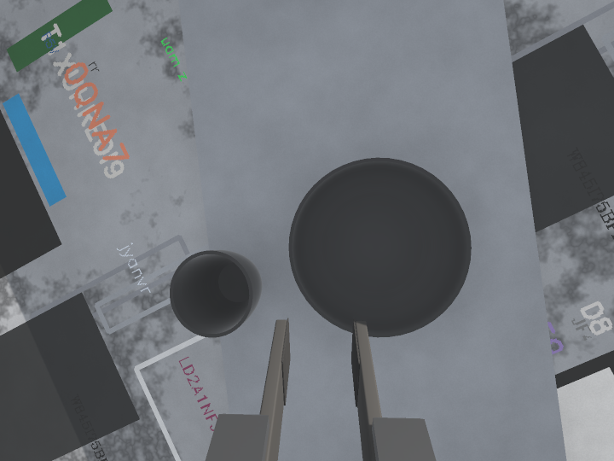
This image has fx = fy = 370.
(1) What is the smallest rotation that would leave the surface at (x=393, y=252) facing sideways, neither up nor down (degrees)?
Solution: ~90 degrees
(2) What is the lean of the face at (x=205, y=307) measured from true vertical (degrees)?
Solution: ~11 degrees
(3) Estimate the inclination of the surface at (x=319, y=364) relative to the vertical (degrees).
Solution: ~90 degrees
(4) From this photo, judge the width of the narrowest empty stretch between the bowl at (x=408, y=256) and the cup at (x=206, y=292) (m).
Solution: ~0.02m
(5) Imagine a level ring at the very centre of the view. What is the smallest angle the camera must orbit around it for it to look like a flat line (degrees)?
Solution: ~82 degrees
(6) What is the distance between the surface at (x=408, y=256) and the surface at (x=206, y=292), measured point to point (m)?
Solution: ~0.13m
